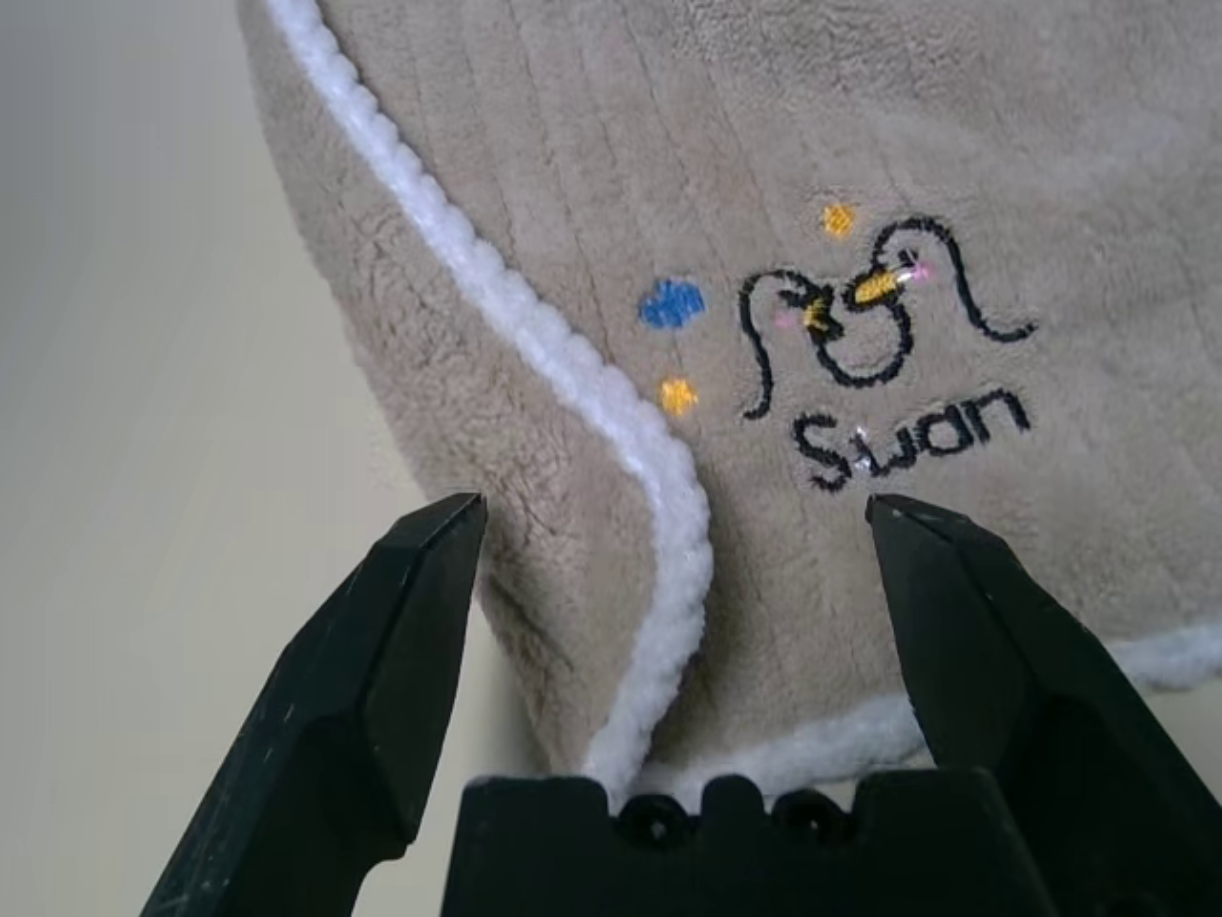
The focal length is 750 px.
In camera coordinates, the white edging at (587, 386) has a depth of 13.3 cm.
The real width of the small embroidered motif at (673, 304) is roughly 1.1 cm.
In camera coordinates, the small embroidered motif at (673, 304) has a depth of 13.6 cm.
